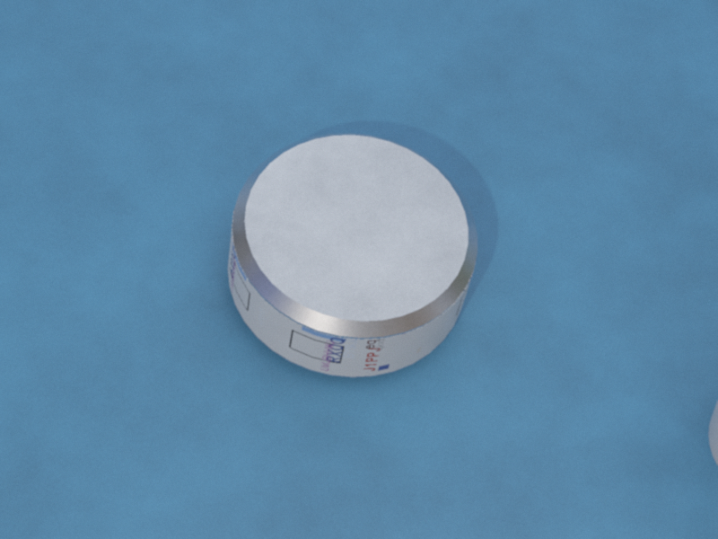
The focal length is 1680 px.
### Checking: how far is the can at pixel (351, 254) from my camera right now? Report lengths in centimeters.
56.7

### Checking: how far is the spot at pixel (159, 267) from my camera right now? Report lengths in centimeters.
59.7

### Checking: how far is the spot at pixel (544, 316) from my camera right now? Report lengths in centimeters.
60.5

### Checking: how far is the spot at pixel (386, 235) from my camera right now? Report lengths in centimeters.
57.3

